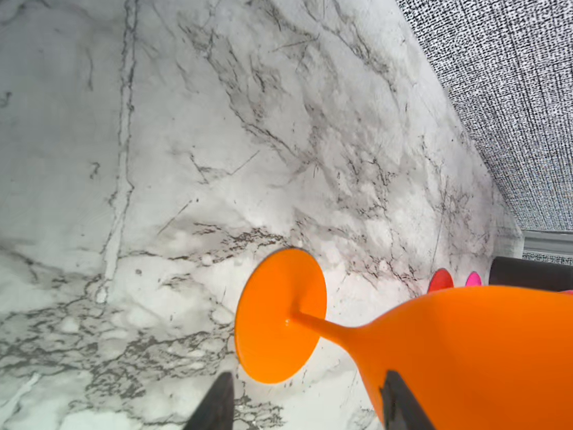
- depth of the spot at (x=241, y=29): 177 millimetres
- depth of the spot at (x=545, y=296): 113 millimetres
- the spot at (x=367, y=258) distance from lens: 270 millimetres
